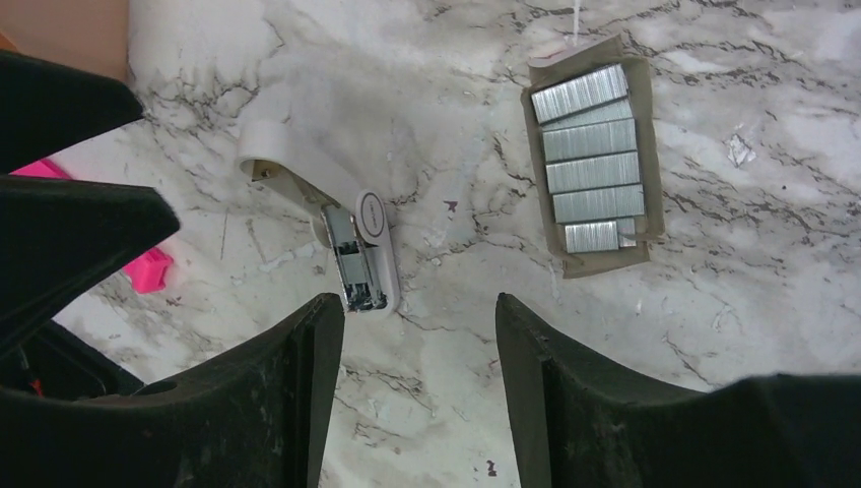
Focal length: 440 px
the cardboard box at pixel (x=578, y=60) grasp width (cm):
5
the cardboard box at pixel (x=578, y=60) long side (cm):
9
